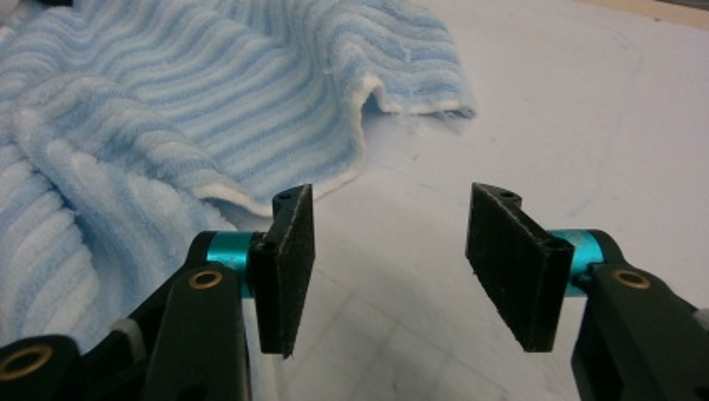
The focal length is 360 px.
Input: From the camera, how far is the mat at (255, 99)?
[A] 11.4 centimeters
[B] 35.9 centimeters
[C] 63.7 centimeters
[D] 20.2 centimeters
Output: D
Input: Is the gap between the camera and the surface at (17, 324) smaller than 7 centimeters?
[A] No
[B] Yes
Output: A
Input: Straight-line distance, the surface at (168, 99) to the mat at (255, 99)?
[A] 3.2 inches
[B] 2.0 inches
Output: B
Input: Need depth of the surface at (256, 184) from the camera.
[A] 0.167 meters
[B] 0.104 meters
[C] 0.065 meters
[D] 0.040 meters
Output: A
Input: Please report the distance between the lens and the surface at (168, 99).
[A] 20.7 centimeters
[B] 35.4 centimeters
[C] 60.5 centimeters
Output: A
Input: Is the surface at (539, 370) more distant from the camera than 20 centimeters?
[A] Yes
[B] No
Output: B
